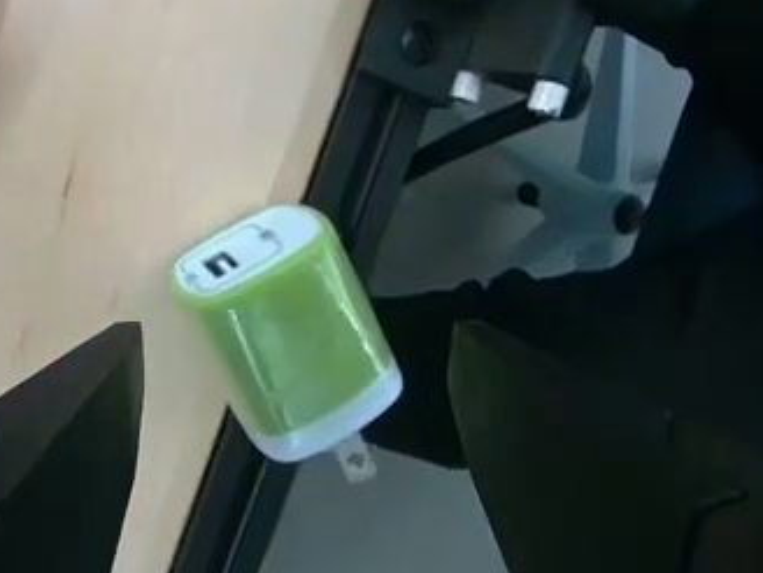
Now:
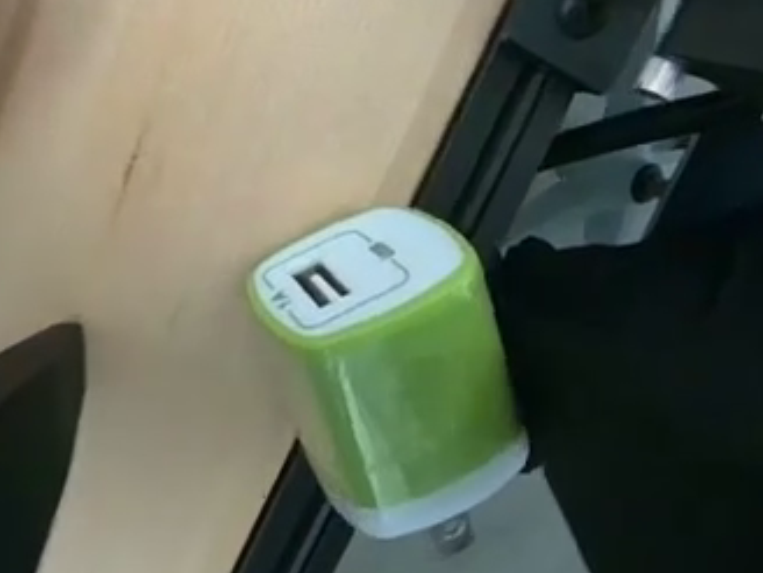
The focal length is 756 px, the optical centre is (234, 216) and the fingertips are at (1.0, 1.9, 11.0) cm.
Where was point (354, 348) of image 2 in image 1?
[241, 303]
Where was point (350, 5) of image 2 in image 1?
[230, 53]
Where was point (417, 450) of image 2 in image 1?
[304, 381]
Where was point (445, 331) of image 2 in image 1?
[308, 279]
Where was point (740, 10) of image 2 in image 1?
[510, 31]
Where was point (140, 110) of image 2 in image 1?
[71, 144]
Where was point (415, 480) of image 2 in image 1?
[307, 406]
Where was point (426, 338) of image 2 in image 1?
[294, 285]
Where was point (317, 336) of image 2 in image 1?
[211, 296]
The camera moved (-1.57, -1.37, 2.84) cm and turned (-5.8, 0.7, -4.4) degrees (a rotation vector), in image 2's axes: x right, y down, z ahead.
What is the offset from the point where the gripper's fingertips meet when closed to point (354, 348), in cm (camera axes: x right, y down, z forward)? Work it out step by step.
Same point in image 1: (241, 303)
Lens distortion: small
With the camera's turn undone = (241, 303) rotated by (5.8, -0.7, 4.4) degrees = (228, 226)
Parallax in x = 228 - 354 = -126 px
Pixels from centre = 228 - 234 = -6 px
Depth = (focal length * move right - pixels from centre * move ahead) / parallax = (756 * (-1.57) - (-6) * 2.84) / (-126) = (-1186.92 - (-17.04)) / (-126) = -1169.88 / (-126) = 9.3 cm
Right of the camera = (x - centre x) * depth / focal length = (354 - 234) * 9.3 / 756 = 1.5 cm
Down from the camera = (y - centre y) * depth / focal length = (348 - 216) * 9.3 / 756 = 1.6 cm
Offset = (right, down, depth) - fingertips = (1.5, 1.6, 9.3) - (1.0, 1.9, 11.0) = (0.5, -0.3, -1.7) cm
Between the fingers? yes
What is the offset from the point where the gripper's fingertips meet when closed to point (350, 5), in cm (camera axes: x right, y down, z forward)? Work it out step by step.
Same point in image 1: (230, 53)
Lens distortion: small
With the camera's turn undone = (230, 53) rotated by (5.8, -0.7, 4.4) degrees = (236, -29)
Parallax in x = 236 - 350 = -114 px
Pixels from centre = 236 - 234 = 2 px
Depth = (focal length * move right - pixels from centre * move ahead) / parallax = (756 * (-1.57) - 2 * 2.84) / (-114) = (-1186.92 - 5.68) / (-114) = -1192.6 / (-114) = 10.5 cm
Right of the camera = (x - centre x) * depth / focal length = (350 - 234) * 10.5 / 756 = 1.6 cm
Down from the camera = (y - centre y) * depth / focal length = (5 - 216) * 10.5 / 756 = -2.9 cm
Offset = (right, down, depth) - fingertips = (1.6, -2.9, 10.5) - (1.0, 1.9, 11.0) = (0.6, -4.8, -0.5) cm
Between the fingers? no
